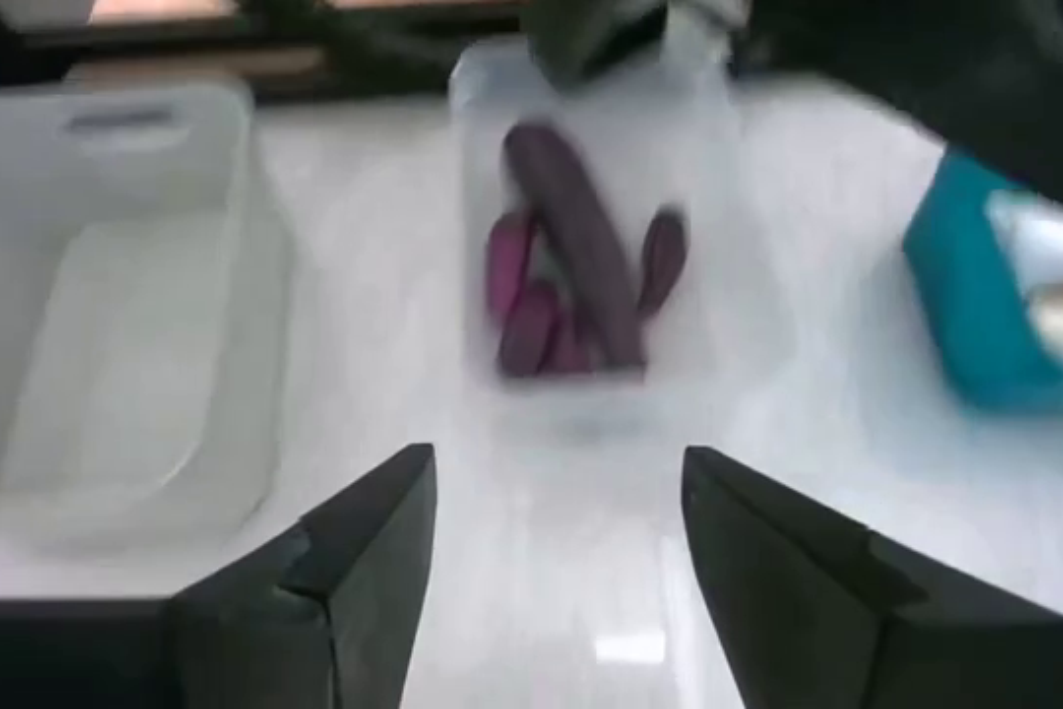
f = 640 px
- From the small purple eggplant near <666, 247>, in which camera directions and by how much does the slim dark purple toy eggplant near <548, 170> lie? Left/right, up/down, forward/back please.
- Left by 6 centimeters, then up by 3 centimeters, then back by 1 centimeter
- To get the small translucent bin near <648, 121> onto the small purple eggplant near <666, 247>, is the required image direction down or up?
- Down
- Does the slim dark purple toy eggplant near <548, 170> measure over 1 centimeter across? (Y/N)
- Y
